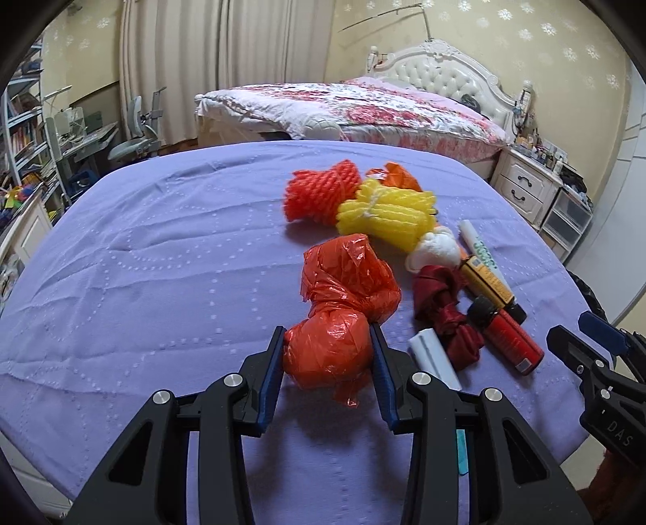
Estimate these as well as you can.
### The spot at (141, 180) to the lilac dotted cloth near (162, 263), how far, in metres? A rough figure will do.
0.23 m.

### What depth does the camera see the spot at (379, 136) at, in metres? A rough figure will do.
0.68 m.

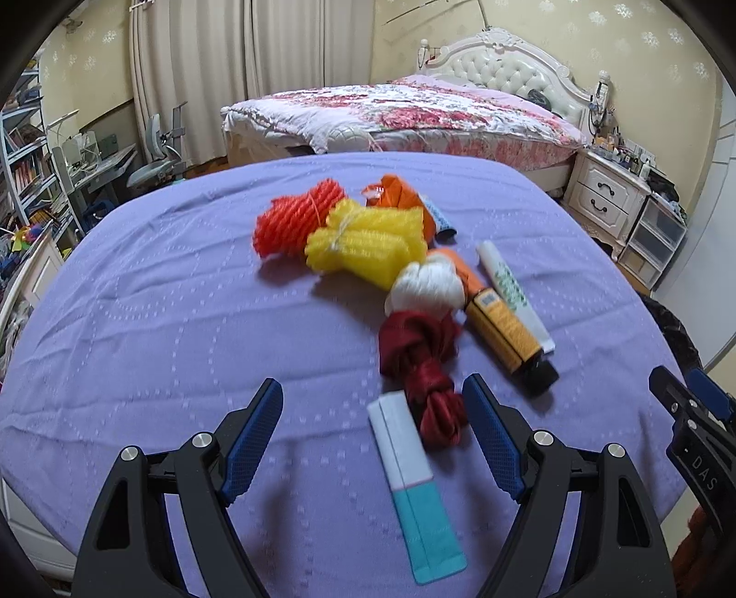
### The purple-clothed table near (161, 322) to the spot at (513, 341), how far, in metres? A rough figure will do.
0.24 m.

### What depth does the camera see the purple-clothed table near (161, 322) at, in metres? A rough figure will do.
0.17 m.

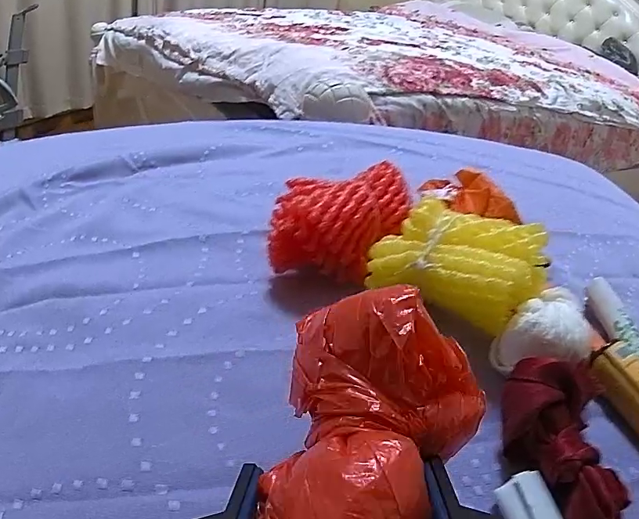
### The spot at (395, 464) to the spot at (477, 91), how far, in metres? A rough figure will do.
0.85 m.

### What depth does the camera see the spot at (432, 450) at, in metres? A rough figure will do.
0.11 m.

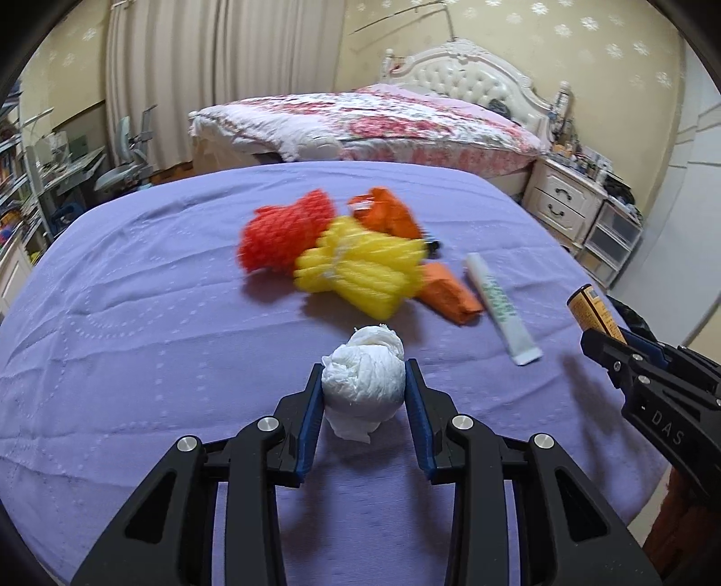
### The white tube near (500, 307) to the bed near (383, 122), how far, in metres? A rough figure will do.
0.73 m.

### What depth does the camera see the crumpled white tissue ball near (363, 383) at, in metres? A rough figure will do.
0.10 m.

